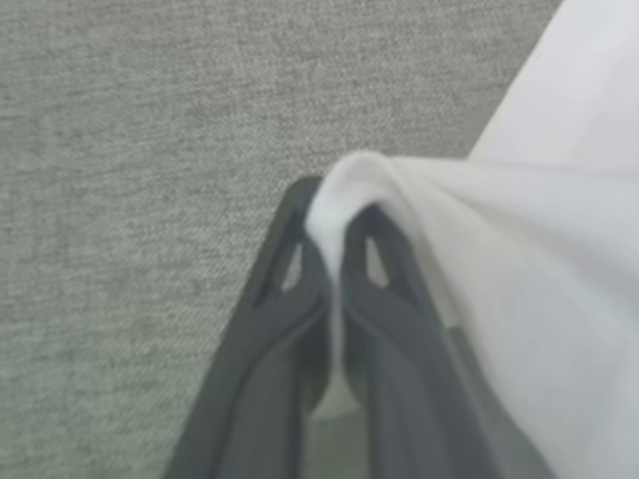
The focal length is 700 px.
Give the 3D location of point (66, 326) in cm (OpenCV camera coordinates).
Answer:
(-4.5, 1.5, 13.2)

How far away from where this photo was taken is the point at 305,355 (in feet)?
0.257

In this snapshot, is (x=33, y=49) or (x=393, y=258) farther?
(x=33, y=49)

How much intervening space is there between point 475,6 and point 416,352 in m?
0.096

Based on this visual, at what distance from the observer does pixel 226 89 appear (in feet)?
0.464

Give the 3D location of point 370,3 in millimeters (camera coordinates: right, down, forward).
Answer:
(11, -51, 145)

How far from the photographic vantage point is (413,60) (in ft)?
0.460

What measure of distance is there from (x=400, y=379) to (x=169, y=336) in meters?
0.068

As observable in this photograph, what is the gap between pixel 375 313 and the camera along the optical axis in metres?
0.078

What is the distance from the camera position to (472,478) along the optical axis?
0.205 ft

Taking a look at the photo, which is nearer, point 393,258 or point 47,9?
point 393,258

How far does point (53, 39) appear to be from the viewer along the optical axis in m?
0.147

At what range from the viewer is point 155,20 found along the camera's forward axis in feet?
0.482

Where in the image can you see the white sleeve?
(601, 253)

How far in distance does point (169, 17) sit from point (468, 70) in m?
0.064

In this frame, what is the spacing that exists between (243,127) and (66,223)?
3.8 cm

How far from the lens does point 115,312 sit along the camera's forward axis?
0.132 metres
